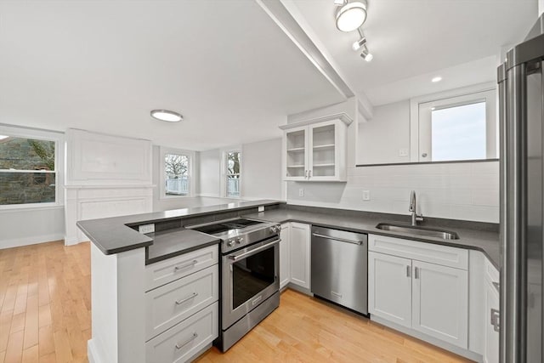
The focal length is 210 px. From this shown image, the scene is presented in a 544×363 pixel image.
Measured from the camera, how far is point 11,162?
3.96 metres

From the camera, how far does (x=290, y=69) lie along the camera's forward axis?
1.98 metres

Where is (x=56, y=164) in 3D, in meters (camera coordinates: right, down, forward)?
(-4.61, -0.36, 4.41)

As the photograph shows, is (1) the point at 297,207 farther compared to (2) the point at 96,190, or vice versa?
(2) the point at 96,190

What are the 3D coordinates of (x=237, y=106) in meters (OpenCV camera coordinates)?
(-0.49, -1.07, 2.95)

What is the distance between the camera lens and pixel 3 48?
1.64m

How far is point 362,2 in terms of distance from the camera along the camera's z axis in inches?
51.6

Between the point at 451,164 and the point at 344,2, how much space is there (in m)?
1.80

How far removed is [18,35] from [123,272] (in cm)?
192

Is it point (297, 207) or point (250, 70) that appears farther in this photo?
point (297, 207)

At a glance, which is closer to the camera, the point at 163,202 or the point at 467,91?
the point at 467,91

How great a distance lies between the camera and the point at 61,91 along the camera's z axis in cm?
244

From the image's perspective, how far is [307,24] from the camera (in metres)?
1.54

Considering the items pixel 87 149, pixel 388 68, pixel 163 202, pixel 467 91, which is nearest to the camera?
pixel 388 68

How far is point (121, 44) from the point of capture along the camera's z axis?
5.30ft

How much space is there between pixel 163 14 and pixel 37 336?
2735mm

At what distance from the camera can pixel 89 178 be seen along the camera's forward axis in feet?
14.4

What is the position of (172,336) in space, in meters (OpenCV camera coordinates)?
(-0.65, 1.00, 1.34)

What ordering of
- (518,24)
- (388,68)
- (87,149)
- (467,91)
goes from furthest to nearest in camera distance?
(87,149) > (467,91) > (388,68) > (518,24)

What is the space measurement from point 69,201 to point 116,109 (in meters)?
2.52

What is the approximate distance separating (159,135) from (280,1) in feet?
14.2

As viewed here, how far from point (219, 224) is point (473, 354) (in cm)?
228

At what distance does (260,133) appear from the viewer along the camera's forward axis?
4531 mm
